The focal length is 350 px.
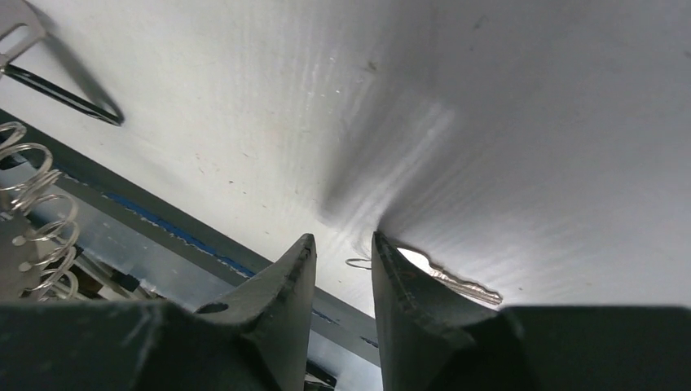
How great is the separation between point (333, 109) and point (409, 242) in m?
0.066

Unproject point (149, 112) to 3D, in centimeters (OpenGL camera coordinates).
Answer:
(-8.6, 3.8, -15.3)

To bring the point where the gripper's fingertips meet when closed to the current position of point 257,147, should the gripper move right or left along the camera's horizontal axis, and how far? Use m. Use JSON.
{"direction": "left", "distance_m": 0.034}

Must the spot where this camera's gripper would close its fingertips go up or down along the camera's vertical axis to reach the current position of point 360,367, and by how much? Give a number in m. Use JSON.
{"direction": "down", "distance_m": 0.166}

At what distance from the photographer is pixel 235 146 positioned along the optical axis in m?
0.144

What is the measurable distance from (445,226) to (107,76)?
0.150 meters

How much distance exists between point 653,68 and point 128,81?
0.167 metres

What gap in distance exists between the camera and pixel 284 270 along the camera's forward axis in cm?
9.8

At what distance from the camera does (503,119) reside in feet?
0.277

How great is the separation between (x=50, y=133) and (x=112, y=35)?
157 millimetres

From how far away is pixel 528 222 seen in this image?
4.20 inches

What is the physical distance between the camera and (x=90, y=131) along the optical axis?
199 mm

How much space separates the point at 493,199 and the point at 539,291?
0.051m

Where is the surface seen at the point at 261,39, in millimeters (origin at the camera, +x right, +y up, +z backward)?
(-23, 44, -97)

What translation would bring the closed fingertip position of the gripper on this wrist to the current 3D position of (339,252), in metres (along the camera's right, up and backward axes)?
(-0.002, -0.010, -0.030)

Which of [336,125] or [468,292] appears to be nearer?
[336,125]

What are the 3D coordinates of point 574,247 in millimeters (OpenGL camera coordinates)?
(70, -15, -106)

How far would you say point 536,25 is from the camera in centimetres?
6.7

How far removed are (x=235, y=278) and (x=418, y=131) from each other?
0.262 m

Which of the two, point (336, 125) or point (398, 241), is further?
point (398, 241)

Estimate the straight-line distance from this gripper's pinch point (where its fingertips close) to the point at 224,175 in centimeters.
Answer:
6.7

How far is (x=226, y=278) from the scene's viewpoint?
329 millimetres

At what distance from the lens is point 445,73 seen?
82 millimetres

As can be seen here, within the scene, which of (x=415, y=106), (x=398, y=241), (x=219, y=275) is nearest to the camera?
(x=415, y=106)

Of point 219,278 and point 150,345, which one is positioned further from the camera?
point 219,278

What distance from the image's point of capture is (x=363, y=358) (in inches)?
13.39

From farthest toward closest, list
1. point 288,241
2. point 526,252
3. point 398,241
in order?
point 288,241, point 398,241, point 526,252
